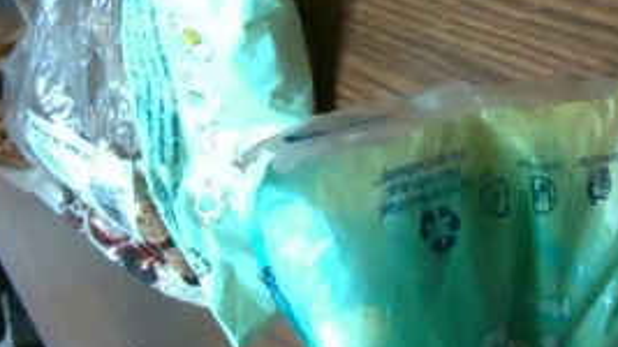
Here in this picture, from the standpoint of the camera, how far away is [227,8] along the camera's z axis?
16.9 cm

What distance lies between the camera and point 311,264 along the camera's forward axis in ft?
0.258

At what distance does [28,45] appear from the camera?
0.954 feet

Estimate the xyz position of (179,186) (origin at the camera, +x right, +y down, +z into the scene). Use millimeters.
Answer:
(-35, 4, 221)

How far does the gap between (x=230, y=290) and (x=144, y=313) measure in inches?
7.32

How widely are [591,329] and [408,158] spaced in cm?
3.4

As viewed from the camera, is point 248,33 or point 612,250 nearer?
point 612,250

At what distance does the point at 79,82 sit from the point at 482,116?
0.681 ft

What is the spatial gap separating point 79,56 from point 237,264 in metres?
0.098

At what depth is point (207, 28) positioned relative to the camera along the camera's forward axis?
0.174m

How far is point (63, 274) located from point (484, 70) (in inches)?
17.69

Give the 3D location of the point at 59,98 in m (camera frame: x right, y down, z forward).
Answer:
(-0.084, -0.026, 0.280)

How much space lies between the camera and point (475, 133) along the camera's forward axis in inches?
3.32

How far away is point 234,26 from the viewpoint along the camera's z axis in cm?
17.2

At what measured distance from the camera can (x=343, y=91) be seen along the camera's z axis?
0.191 m

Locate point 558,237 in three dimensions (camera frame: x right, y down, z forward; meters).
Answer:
(0.030, 0.008, 0.087)

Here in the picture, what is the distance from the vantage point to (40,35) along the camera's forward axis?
27.9 centimetres

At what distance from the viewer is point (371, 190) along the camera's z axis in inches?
3.06
